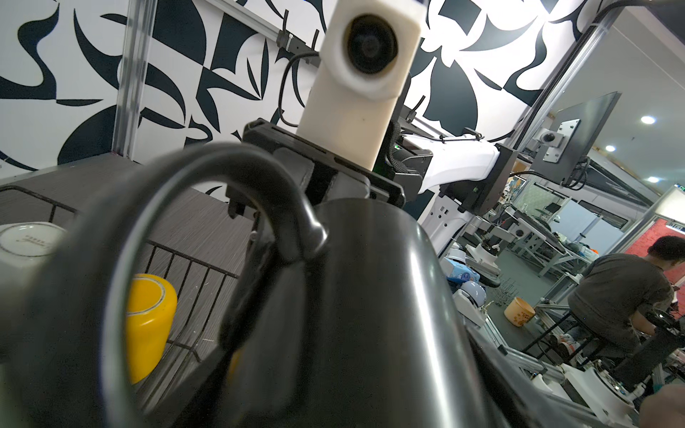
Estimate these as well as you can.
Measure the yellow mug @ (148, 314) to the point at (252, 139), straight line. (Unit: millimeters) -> Looks like 256 mm.
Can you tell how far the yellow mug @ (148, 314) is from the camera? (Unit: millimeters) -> About 256 mm.
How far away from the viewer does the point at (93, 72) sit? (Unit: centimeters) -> I'd say 54 cm.
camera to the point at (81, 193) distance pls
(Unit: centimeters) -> The camera is 49 cm from the point at (81, 193).
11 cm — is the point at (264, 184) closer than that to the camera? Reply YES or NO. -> YES
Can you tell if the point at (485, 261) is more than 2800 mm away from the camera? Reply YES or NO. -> NO
